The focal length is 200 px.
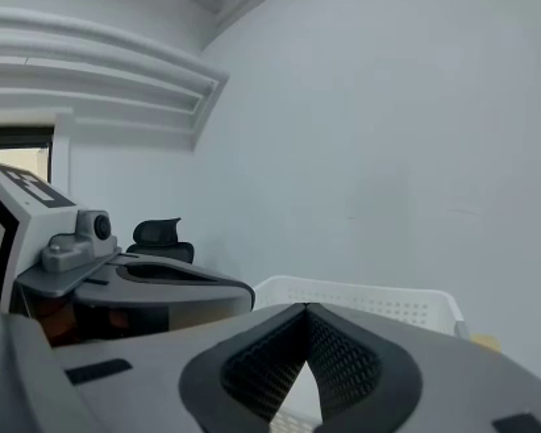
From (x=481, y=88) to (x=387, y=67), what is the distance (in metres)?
0.380

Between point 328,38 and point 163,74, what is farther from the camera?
point 163,74

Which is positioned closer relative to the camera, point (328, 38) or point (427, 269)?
point (427, 269)

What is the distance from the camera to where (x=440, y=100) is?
0.490m

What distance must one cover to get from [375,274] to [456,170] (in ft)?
1.728

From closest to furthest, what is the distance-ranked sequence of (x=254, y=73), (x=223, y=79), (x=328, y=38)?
1. (x=328, y=38)
2. (x=254, y=73)
3. (x=223, y=79)

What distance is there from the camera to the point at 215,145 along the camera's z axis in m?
1.367

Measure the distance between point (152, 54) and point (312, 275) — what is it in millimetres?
1471

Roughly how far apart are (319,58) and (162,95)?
1.207 meters

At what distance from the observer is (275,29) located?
92.0 cm

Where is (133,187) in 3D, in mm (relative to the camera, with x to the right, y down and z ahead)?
(-956, -184, 1288)

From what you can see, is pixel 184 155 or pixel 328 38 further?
pixel 184 155

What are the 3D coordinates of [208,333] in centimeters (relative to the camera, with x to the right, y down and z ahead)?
(-2.7, 4.9, 7.9)

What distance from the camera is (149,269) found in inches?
5.73

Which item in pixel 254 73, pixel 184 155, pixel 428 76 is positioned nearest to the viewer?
pixel 428 76

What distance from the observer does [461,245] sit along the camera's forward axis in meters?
0.517

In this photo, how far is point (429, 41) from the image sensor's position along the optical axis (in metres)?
0.451

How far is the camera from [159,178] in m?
1.416

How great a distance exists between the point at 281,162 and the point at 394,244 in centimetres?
67.0

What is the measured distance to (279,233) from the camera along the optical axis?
107.7 cm

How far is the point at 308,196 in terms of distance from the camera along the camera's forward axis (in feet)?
3.043

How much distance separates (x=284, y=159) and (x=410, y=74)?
69.4 centimetres

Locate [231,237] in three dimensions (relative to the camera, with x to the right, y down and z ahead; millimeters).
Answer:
(-267, 142, 1359)
